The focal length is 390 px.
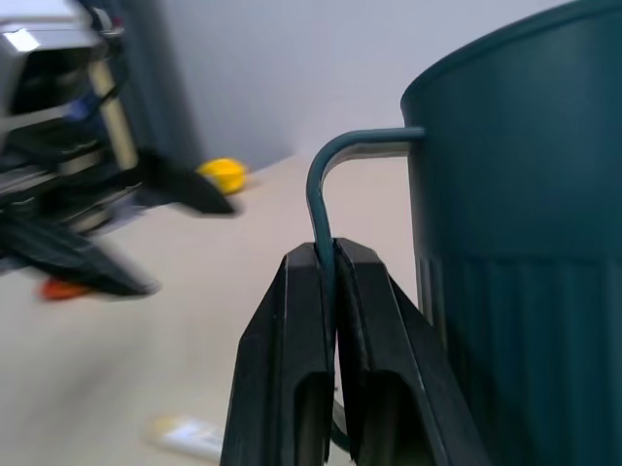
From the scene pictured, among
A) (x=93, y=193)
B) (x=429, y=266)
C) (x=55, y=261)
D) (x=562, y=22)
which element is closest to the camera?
(x=562, y=22)

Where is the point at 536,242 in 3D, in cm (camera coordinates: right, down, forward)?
(4.5, 0.2, 7.4)

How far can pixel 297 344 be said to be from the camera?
0.198 feet

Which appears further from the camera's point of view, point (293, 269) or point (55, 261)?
point (55, 261)

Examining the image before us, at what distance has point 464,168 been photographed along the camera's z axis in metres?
0.081

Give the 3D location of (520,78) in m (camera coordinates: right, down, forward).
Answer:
(0.041, -0.029, 0.072)

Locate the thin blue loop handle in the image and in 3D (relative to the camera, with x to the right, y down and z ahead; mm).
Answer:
[316, 195], at (3, -8, 87)

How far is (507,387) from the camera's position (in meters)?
0.079

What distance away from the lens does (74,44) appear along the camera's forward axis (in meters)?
0.164

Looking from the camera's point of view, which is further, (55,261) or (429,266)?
(55,261)

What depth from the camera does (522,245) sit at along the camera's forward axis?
0.075m

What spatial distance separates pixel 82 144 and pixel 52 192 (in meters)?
0.027

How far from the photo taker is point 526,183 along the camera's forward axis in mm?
75

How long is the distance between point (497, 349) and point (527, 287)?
1.5 centimetres

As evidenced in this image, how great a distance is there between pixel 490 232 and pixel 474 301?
1.5cm

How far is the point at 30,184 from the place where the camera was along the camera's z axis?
0.169m

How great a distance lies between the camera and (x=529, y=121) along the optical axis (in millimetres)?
73

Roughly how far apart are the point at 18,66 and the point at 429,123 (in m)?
0.160
